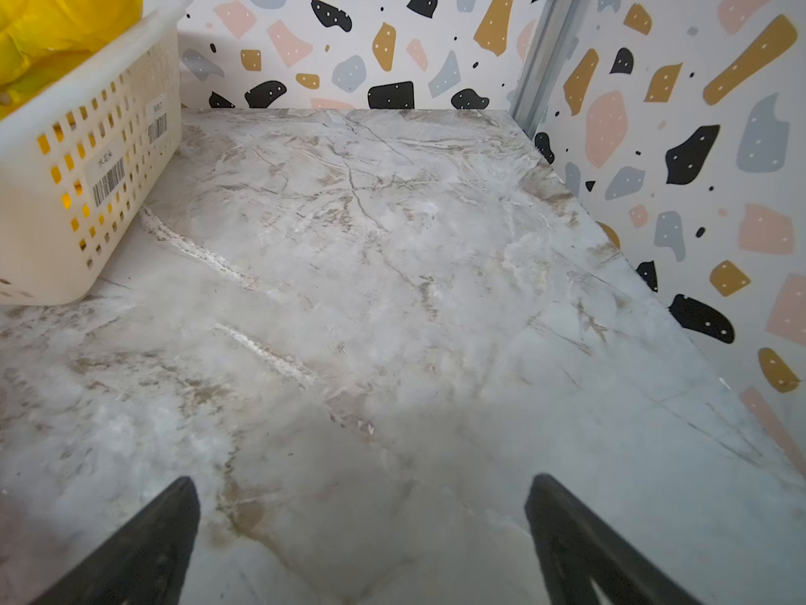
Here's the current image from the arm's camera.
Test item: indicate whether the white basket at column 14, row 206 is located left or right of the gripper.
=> Left
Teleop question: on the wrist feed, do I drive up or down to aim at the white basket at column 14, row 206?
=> Up
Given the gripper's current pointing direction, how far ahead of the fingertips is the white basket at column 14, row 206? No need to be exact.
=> Around 8 cm
